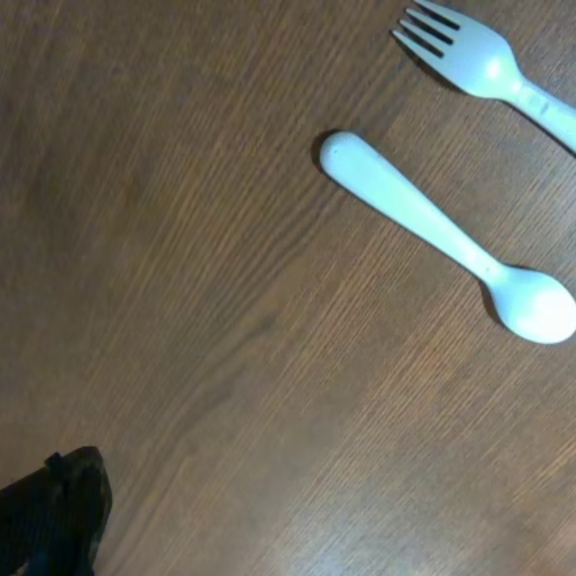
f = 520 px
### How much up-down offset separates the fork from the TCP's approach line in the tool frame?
Up 0.070 metres

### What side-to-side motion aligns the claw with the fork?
Right 0.045 metres

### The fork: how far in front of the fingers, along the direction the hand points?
Approximately 0.167 metres

